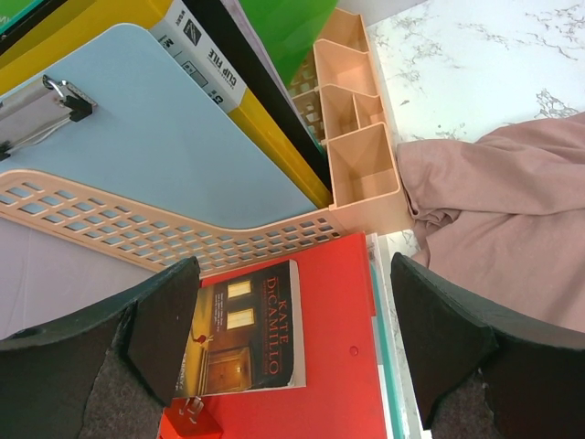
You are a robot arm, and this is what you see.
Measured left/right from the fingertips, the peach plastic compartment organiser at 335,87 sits two inches right.
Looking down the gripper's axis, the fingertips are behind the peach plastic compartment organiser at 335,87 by twelve inches.
